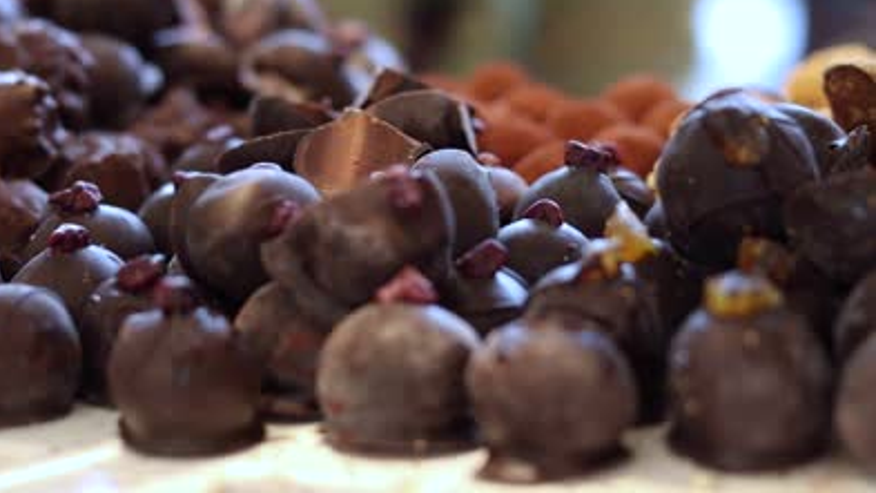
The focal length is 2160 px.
The straight-line distance between the milk chocolate piece at pixel <1, 358> and the chocolate truffle at pixel <747, 382> is 13.3 centimeters.
The width of the chocolate truffle at pixel <747, 382> is 2.6 centimeters.
The image puts the chocolate truffle at pixel <747, 382> at a depth of 34.4 centimeters.
